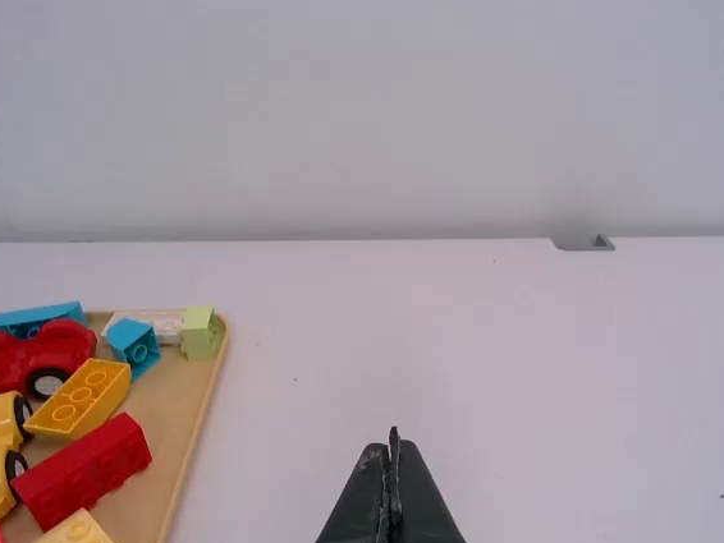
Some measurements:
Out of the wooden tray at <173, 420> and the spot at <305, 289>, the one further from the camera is the spot at <305, 289>.
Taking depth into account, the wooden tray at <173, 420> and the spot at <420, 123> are 0.378 m apart.
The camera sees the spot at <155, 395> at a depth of 0.361 m.
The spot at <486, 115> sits 0.534 m from the camera.
